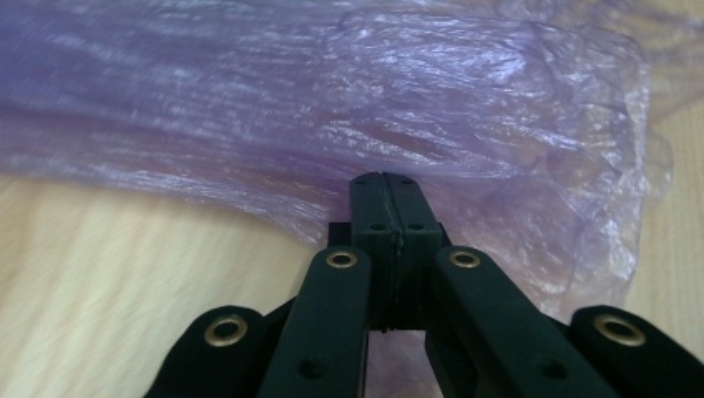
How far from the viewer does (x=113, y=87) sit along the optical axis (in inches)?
4.60

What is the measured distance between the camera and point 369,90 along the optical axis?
12.1cm

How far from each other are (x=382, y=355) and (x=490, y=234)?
0.04 m

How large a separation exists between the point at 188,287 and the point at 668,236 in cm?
13.9

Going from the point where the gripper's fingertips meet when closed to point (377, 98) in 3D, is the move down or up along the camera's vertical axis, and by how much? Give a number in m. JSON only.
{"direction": "up", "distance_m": 0.041}

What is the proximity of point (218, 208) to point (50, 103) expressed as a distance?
2.59 inches

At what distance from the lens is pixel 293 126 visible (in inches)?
4.32

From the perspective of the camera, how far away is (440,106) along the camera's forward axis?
11.9 cm

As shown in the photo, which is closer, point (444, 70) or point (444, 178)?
point (444, 178)

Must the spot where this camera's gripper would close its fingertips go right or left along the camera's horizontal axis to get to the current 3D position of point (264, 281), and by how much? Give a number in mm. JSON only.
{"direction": "left", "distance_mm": 32}

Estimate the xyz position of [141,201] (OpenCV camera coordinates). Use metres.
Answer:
(-0.063, 0.001, 0.107)

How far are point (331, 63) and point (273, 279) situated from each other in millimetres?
78

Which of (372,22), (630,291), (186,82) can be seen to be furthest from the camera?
(372,22)

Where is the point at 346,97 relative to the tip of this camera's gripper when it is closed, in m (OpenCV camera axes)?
(-0.012, -0.041, 0.005)

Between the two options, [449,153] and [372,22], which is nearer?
[449,153]

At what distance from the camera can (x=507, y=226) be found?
98mm

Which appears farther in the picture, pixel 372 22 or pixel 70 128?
pixel 372 22

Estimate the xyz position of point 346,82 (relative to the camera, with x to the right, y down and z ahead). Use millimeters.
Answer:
(-2, -40, 123)

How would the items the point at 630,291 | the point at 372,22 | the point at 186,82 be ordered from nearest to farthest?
1. the point at 630,291
2. the point at 186,82
3. the point at 372,22

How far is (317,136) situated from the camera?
0.11 metres

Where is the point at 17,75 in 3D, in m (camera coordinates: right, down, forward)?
(-0.102, -0.038, 0.109)

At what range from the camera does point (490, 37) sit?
139mm

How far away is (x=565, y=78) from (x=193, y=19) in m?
0.14

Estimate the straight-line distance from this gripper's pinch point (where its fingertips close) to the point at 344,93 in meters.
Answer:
0.04

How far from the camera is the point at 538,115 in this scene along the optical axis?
0.12m

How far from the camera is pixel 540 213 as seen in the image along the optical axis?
101 mm

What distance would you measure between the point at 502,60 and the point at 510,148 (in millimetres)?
42
